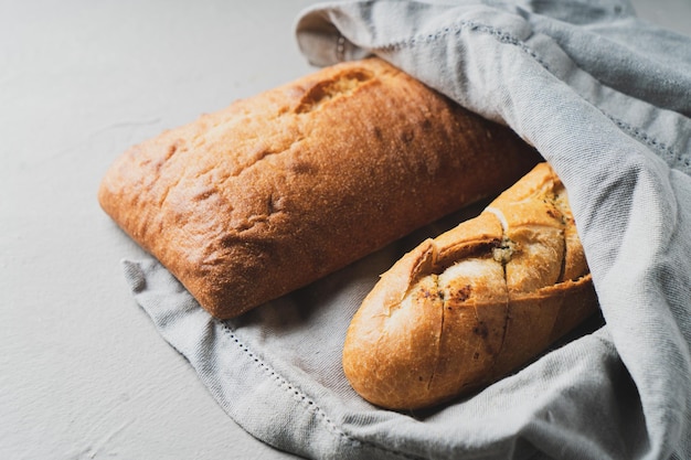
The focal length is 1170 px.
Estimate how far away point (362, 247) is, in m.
0.58
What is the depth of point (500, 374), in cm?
52.3
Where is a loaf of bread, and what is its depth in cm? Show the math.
Pixel: (304, 181)
Endpoints: (121, 224), (509, 131)
Size in pixels = sqrt((509 - 121)^2 + (224 - 131)^2) = 399 px
Real size: about 20.0 cm
Distance = focal length * real size / size in pixels = 1170 * 20.0 / 399 = 58.6 cm
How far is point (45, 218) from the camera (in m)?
0.63
